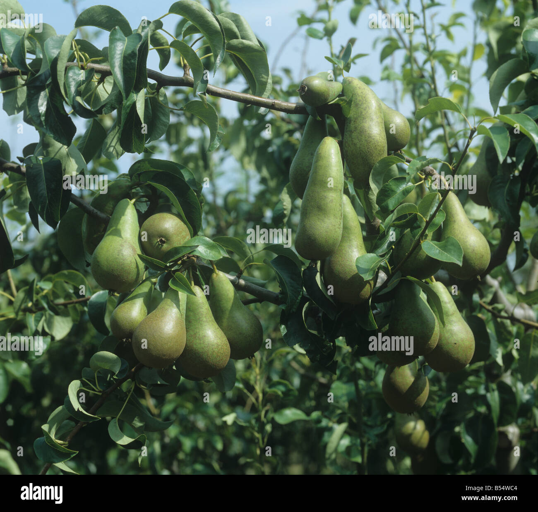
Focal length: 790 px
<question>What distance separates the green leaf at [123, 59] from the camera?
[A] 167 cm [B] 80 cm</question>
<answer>[B] 80 cm</answer>
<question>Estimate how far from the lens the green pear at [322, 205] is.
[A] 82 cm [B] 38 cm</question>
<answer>[A] 82 cm</answer>
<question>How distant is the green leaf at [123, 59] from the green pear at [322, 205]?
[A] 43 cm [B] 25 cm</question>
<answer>[B] 25 cm</answer>
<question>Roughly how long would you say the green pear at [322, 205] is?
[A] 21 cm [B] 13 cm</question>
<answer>[B] 13 cm</answer>
